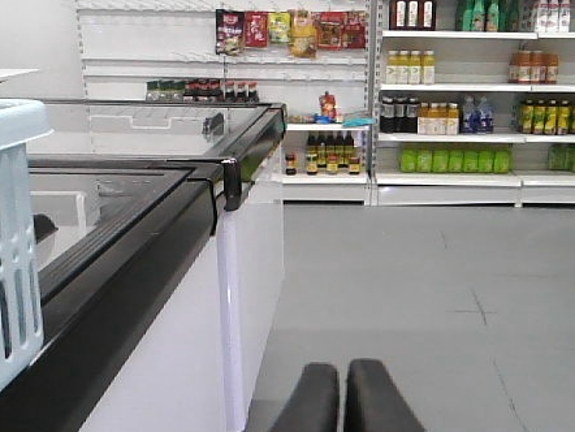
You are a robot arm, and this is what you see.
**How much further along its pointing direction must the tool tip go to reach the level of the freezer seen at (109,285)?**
14.7 in more.

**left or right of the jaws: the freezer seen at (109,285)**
Left!

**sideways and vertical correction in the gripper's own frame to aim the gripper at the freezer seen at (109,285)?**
You'd move 7.3 in to the left and 6.0 in down.

